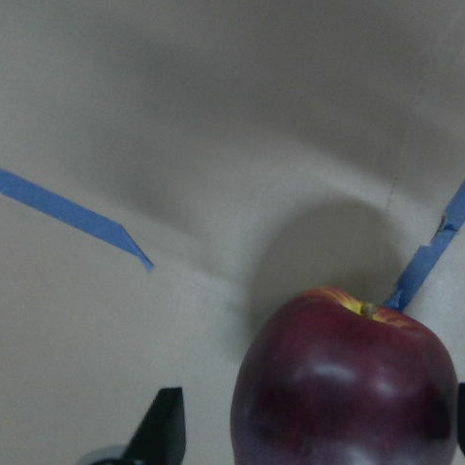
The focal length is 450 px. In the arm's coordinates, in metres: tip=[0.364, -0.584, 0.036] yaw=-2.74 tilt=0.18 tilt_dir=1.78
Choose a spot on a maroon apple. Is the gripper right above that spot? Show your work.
Maroon apple: pixel (346, 383)
Going straight down, the gripper lands at: (318, 394)
Error right in the image ~ 0.007 m
Error up in the image ~ 0.017 m
Image right, in the arm's axes = (cos(yaw), sin(yaw)) = (cos(-2.74), sin(-2.74)) = (-0.920, -0.391)
Image up, in the arm's axes = (-sin(yaw), cos(yaw)) = (0.391, -0.920)
Move = error right * image right + error up * image up = 0.007 * (-0.920, -0.391) + 0.017 * (0.391, -0.920) = (0.000, -0.018) m
Target = tip + move = (0.364, -0.584) + (0.000, -0.018) = (0.364, -0.602) m
Length of the move = sqrt(0.000**2 + (-0.018)**2) = 0.018 m
Lined up (within 0.02 m)? 0.018 < 0.02, so yes
